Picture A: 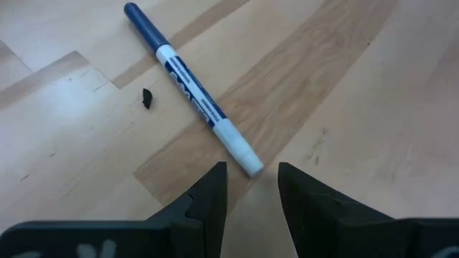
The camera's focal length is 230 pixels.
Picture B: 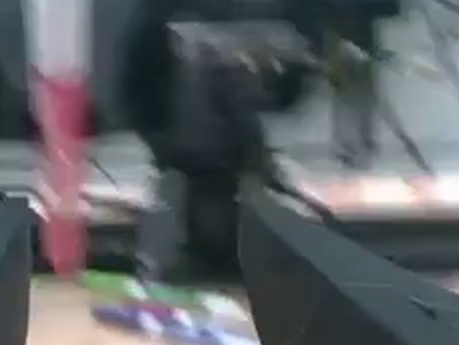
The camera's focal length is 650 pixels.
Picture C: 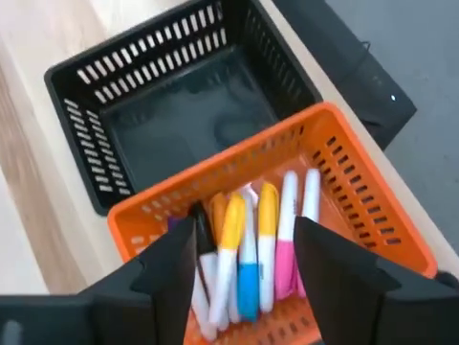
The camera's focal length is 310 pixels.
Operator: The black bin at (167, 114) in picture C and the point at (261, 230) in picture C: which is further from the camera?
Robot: the black bin at (167, 114) in picture C
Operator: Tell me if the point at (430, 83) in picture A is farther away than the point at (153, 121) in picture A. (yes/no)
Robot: yes
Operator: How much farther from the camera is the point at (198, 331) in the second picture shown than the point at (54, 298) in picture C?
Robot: 45.0 cm
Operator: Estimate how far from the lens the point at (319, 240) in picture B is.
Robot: approximately 9.2 cm
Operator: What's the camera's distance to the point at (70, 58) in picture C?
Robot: approximately 20.7 cm
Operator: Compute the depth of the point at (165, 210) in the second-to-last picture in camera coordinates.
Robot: approximately 57.0 cm
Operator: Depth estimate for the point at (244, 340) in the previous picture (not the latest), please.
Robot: approximately 47.7 cm
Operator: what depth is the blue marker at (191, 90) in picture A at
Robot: approximately 12.5 cm
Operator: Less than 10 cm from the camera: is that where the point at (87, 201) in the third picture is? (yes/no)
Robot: no
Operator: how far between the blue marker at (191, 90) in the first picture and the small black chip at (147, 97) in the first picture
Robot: approximately 2.5 cm
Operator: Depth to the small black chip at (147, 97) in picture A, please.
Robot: approximately 12.9 cm
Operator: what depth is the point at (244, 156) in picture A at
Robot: approximately 11.2 cm
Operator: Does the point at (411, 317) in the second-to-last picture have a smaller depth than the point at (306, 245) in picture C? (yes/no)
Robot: yes
